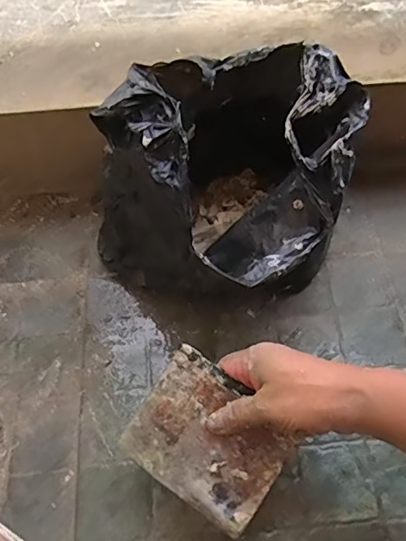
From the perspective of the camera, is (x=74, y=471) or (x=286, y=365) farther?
(x=74, y=471)

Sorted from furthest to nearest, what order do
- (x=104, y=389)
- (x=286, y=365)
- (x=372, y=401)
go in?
(x=104, y=389), (x=286, y=365), (x=372, y=401)

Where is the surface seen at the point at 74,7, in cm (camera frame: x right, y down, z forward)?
(-14.7, -30.0, 58.5)

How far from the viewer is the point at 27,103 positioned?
515mm

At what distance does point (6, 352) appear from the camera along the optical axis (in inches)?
20.86

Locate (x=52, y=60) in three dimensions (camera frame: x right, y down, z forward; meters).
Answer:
(-0.159, -0.223, 0.544)

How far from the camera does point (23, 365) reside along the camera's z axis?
52.2cm

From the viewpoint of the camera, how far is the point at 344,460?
0.464 m

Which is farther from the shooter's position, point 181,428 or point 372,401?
point 181,428

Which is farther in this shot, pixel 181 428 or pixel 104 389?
pixel 104 389

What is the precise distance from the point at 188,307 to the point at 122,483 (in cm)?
17.8

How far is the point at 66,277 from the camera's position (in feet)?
1.877

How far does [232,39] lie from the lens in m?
0.558

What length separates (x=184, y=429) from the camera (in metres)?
0.409

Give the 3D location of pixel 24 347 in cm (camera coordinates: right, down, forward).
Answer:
(-18.3, 7.8, 53.2)

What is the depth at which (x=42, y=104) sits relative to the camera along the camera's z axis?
0.512 metres

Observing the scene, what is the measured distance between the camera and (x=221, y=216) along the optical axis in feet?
1.863

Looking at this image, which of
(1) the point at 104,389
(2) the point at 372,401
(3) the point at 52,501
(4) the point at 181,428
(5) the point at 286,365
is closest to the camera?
(2) the point at 372,401

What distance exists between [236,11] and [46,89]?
0.770 ft

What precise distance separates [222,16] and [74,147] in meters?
0.224

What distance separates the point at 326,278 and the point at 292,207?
14.5 cm

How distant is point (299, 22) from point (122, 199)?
0.296 m

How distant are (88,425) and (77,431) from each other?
11 mm
